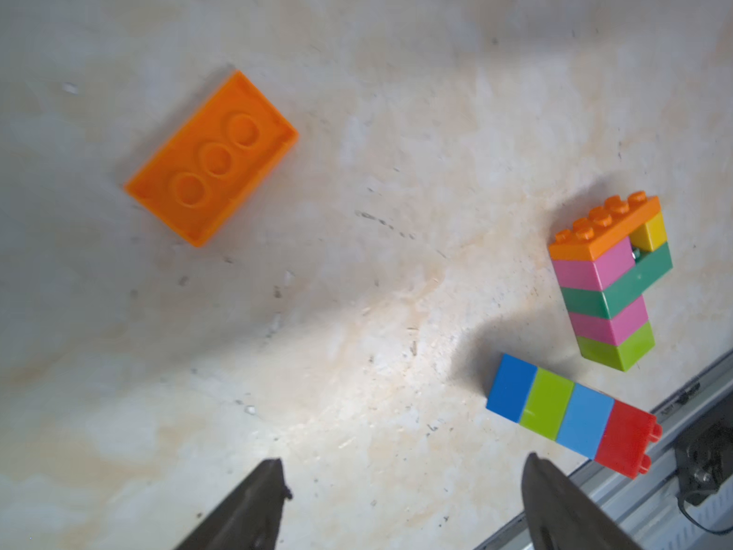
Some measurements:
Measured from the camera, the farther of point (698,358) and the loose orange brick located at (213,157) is point (698,358).
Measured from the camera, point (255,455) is 0.160m away.
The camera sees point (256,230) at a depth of 0.153m.
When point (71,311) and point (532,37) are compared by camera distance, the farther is point (532,37).
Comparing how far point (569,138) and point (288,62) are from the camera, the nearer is point (288,62).
